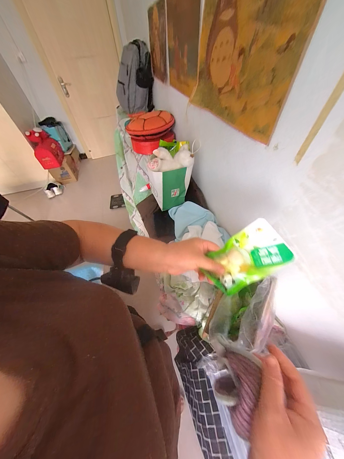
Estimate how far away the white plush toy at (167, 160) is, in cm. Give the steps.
Endpoints: (147, 163), (194, 158)
Real size ≈ 21.2 cm
Size in pixels = √((194 − 147)² + (163 − 158)²) = 47 px
Focal length ≈ 160 px
Distance from the camera = focal length × real size / size in pixels = 160 × 21.2 / 47 = 72.2 cm
